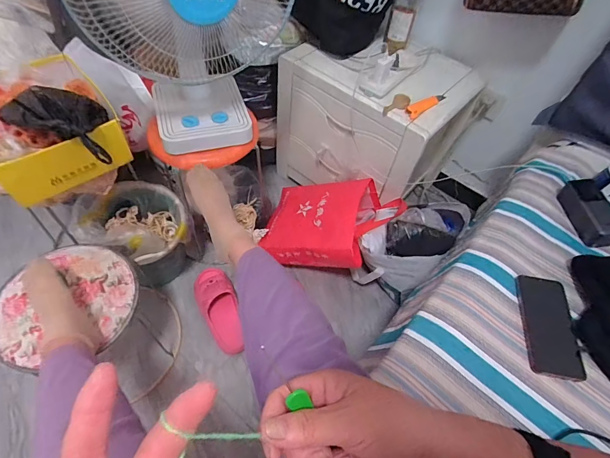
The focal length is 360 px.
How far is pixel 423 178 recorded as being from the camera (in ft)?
4.624

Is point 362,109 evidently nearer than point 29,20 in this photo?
Yes

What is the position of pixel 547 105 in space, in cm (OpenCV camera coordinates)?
(68.3, -34.7, 101.1)

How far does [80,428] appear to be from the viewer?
0.553 feet

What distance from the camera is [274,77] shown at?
1.216 m

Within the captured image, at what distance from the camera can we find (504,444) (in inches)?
9.89

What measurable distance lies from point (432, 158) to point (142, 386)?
47.85 inches

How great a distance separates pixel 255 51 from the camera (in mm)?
1150

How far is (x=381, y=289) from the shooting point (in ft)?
3.780

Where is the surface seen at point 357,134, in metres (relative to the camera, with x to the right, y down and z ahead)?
(0.154, -0.279, 1.054)

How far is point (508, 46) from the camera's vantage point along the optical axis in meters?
1.085

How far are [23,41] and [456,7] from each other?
148.6cm

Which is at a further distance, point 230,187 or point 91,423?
point 230,187

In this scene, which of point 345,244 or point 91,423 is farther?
point 345,244

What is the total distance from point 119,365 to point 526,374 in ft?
3.130

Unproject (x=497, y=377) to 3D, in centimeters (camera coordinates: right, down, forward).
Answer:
(28.8, 22.3, 53.8)

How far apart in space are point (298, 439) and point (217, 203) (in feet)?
2.034

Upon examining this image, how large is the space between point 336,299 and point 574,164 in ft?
2.379

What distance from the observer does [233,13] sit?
107.5 cm

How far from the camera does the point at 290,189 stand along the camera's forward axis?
1265 mm

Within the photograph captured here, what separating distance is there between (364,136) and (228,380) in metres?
0.790

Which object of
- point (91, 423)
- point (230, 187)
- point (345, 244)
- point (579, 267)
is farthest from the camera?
point (230, 187)

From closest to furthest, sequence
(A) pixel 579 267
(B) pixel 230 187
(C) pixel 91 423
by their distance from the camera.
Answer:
(C) pixel 91 423 < (A) pixel 579 267 < (B) pixel 230 187
